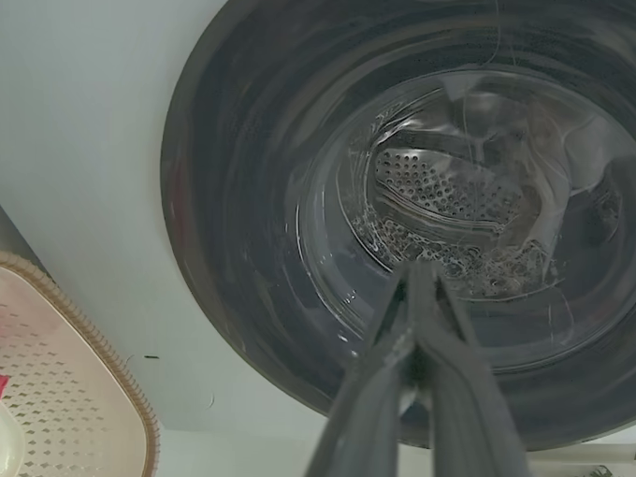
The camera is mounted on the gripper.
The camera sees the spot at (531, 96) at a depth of 29.9 centimetres.
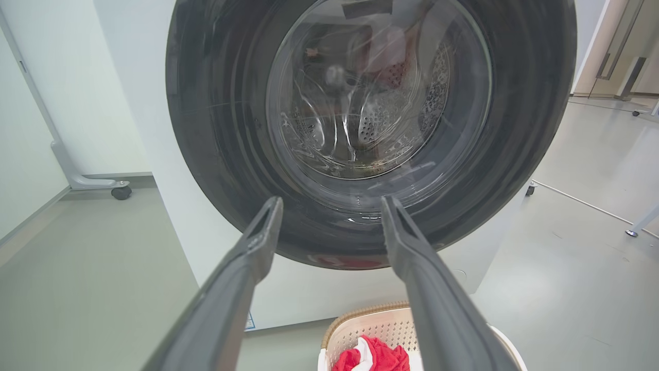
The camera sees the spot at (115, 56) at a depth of 24.8 centimetres.
